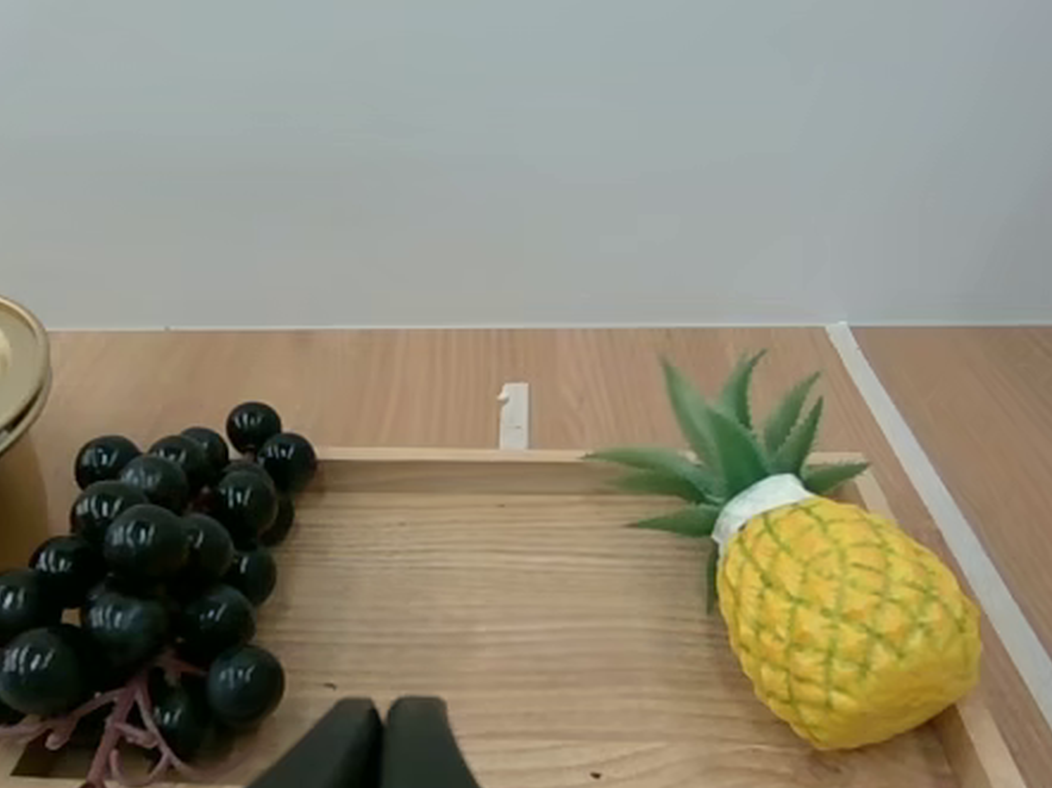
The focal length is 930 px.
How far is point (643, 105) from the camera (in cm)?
41.6
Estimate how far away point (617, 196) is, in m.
0.441
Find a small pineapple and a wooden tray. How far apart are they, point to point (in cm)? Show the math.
Small pineapple: at (853, 629), depth ~ 22.0 cm
Wooden tray: at (477, 577), depth ~ 31.3 cm
Gap in the image plane ~ 9.2 cm
Depth gap = 31.3 - 22.0 = 9.3 cm
Total distance = sqrt(gap in the image plane**2 + depth gap**2) = sqrt(9.2**2 + 9.3**2) = 13.1 cm
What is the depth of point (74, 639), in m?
0.224
